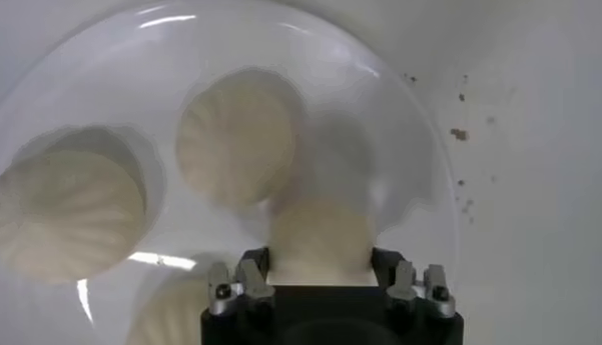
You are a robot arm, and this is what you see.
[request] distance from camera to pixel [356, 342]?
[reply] Approx. 12.2 centimetres.
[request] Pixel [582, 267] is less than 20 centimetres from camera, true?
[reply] No.
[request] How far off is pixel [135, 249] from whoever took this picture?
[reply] Approx. 22.6 centimetres.
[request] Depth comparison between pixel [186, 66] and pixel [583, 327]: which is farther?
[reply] Pixel [583, 327].
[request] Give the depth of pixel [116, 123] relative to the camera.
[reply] Approx. 22.2 centimetres.
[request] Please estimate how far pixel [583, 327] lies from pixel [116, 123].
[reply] Approx. 40.6 centimetres.
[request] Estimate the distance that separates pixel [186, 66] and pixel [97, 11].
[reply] Approx. 7.3 centimetres.
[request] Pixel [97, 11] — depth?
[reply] Approx. 22.7 centimetres.
